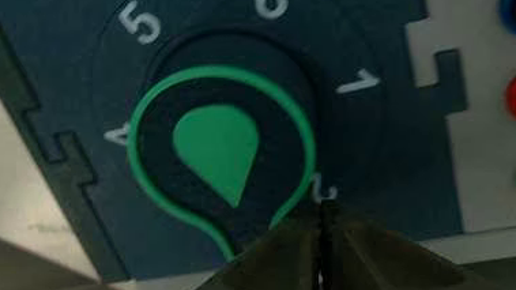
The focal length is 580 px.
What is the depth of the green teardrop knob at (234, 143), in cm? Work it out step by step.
True size ≈ 4.1 cm
Edges: (154, 86), (304, 194)
Size in pixels = √((304 - 154)² + (194 - 86)²) = 185 px
Depth = focal length · true size / size in pixels = 580 · 4.1 / 185 = 12.9 cm
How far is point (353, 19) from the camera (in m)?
0.131
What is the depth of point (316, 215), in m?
0.127
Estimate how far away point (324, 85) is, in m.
0.139
